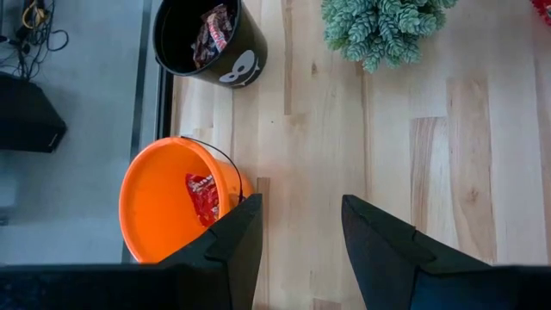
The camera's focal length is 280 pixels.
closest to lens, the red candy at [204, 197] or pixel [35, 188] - The red candy at [204, 197].
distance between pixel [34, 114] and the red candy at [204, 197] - 219.7 cm.
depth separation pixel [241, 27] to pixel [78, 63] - 170.9 cm.
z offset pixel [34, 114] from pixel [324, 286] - 152.3 cm.
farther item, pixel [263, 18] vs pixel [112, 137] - Pixel [112, 137].
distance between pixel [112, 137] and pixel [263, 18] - 175.2 cm.
